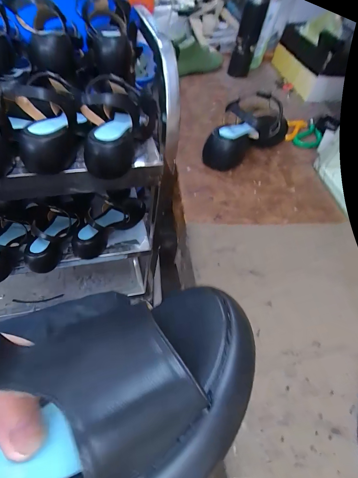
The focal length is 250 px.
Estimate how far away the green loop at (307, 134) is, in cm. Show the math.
Edges: (292, 139), (321, 139)
True span ~ 7.0 cm
Apparent span = 321 - 292 = 29 px
Distance from the camera = focal length * true span / apparent span = 250 * 7.0 / 29 = 60.3 cm
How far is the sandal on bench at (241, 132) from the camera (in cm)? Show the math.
Edges: (201, 152), (283, 108)
True span ~ 19.6 cm
Apparent span = sqrt((283 - 201)**2 + (152 - 108)**2) = 93 px
Distance from the camera = focal length * true span / apparent span = 250 * 19.6 / 93 = 52.7 cm
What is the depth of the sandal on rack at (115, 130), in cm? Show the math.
Edges: (111, 74), (114, 179)
True span ~ 18.5 cm
Apparent span = sqrt((114 - 111)**2 + (179 - 74)**2) = 105 px
Distance from the camera = focal length * true span / apparent span = 250 * 18.5 / 105 = 44.0 cm
